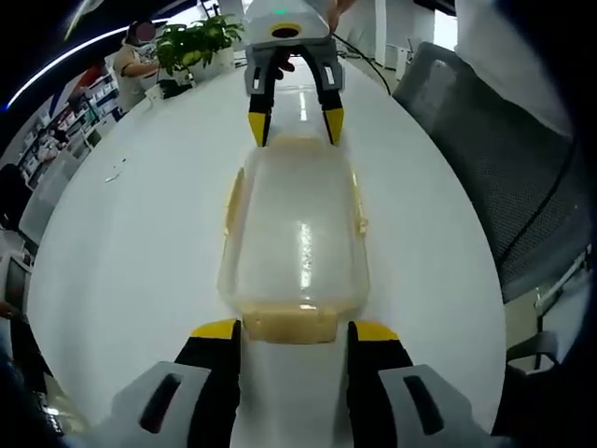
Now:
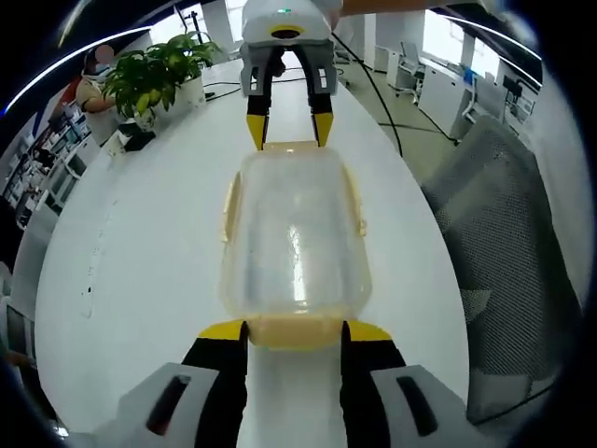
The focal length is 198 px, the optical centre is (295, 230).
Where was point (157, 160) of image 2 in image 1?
[197, 93]
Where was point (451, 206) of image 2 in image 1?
[413, 99]
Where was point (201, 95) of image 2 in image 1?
[231, 60]
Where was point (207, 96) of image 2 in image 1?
[236, 64]
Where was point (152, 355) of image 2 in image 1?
[175, 165]
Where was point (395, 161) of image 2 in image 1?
[373, 86]
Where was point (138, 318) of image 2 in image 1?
[171, 151]
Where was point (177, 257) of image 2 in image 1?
[217, 117]
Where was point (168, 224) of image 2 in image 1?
[210, 109]
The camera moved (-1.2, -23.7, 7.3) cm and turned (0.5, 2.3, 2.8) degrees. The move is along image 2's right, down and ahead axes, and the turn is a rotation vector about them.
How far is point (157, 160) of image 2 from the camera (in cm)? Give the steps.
In image 1: (197, 93)
Lens distortion: too large to triangulate
Depth ≈ 36.4 cm
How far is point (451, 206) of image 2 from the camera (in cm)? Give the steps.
In image 1: (413, 99)
Lens distortion: too large to triangulate
Depth ≈ 21.7 cm
